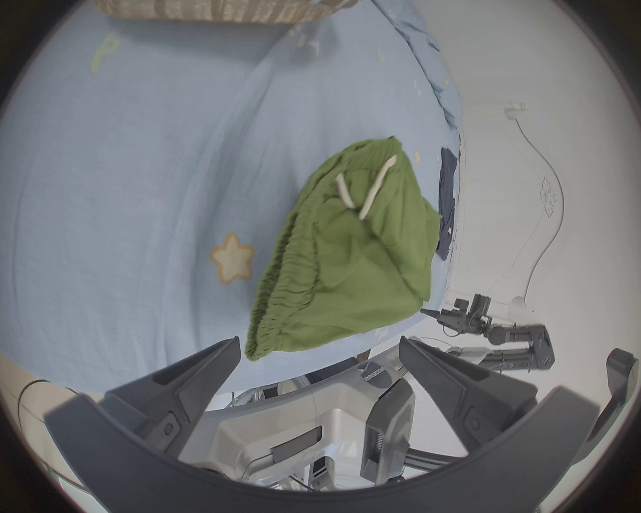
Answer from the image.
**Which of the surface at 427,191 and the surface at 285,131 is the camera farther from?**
the surface at 427,191

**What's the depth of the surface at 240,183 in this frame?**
0.12 m

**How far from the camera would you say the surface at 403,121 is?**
0.27 m

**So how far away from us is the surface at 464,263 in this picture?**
0.78 m

